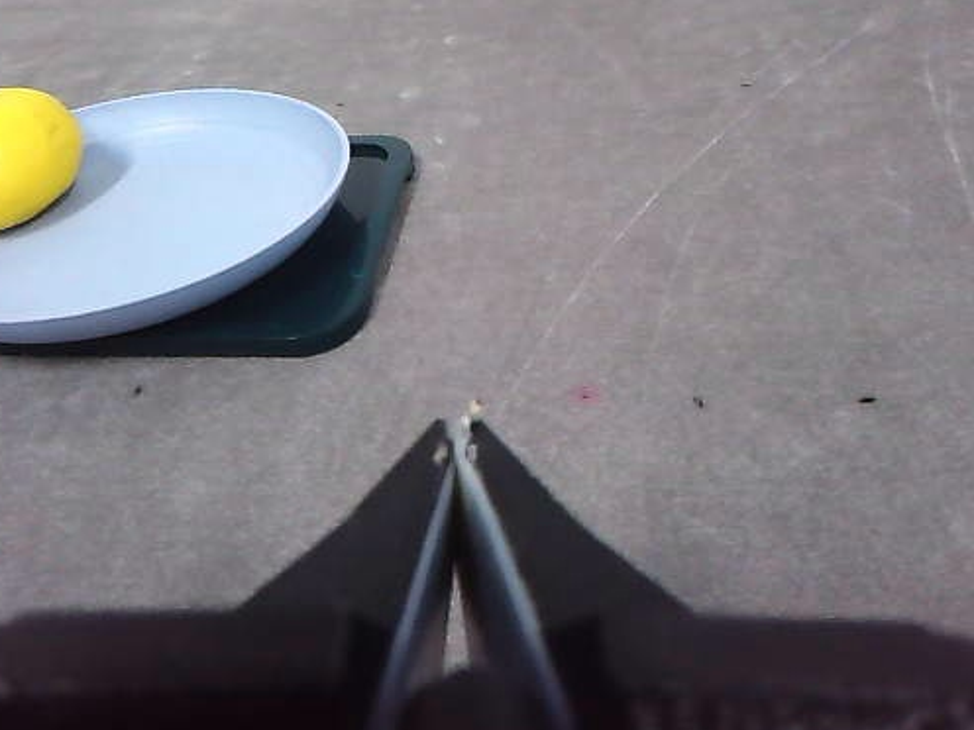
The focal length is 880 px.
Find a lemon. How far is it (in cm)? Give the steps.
Location: (2, 152)
Endpoints: (1, 89), (1, 228)
Size in the image = 228 - 89 = 139 px
Physical size: about 6.3 cm
Distance from the camera = focal length * physical size / size in the image = 880 * 6.3 / 139 = 39.9 cm
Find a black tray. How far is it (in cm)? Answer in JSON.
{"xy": [309, 305], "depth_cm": 34.3}
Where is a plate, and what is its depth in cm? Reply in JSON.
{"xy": [203, 185], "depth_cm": 42.0}
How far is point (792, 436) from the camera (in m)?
0.277
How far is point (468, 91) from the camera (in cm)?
51.1
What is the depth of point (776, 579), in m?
0.237
